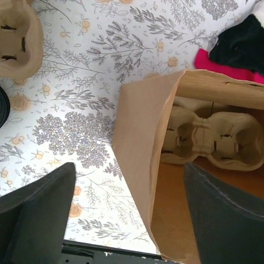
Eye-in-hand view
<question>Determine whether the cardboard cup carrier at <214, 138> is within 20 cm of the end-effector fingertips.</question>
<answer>No</answer>
